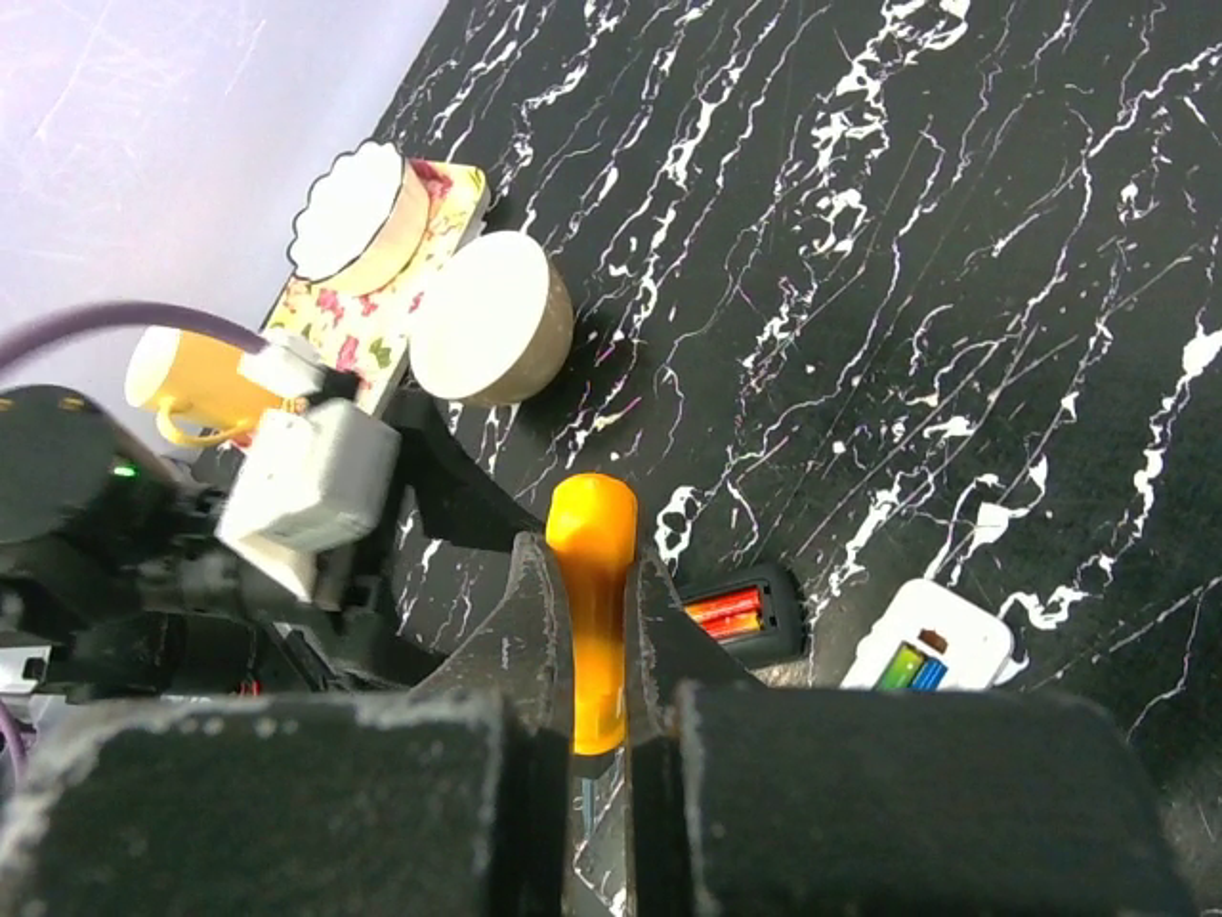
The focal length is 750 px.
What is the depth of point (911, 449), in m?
0.357
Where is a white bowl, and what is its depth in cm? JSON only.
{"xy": [489, 344], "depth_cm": 51.0}
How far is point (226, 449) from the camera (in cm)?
71.2
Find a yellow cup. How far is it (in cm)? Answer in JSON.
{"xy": [184, 377], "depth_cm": 59.3}
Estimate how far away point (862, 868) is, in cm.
3.4
